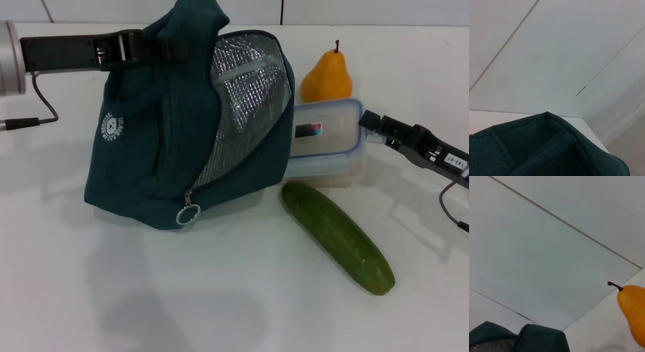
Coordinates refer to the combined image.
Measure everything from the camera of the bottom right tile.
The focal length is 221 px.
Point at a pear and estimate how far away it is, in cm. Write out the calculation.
Pixel: (644, 317)
Endpoints: (635, 285), (635, 341)
Size in pixels = 341 - 285 = 56 px
Real size ≈ 6.8 cm
Distance from the camera = focal length * real size / size in pixels = 221 * 6.8 / 56 = 26.8 cm
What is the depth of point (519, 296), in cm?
62.9
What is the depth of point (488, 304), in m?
0.696
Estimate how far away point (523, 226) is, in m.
0.464
